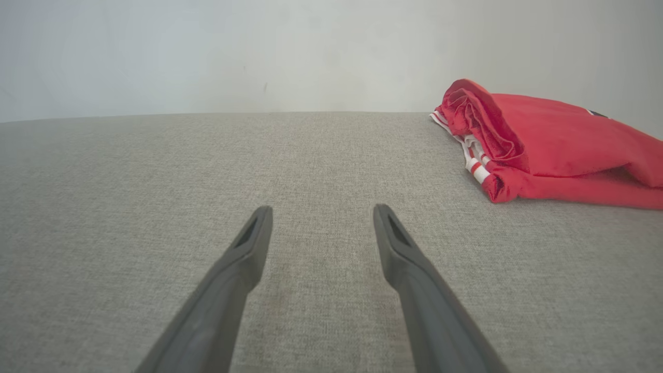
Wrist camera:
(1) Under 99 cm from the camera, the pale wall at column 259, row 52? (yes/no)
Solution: Yes.
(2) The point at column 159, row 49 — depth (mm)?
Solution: The point at column 159, row 49 sits about 441 mm away.
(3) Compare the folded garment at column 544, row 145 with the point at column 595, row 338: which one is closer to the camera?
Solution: It looks like the point at column 595, row 338 is nearer.
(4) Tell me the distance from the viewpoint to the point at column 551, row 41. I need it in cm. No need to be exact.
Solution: About 41 cm from the camera.
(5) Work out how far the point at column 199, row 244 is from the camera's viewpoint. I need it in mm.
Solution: Estimated at 145 mm.
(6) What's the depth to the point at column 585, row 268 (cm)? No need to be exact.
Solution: Roughly 13 cm from the viewpoint.
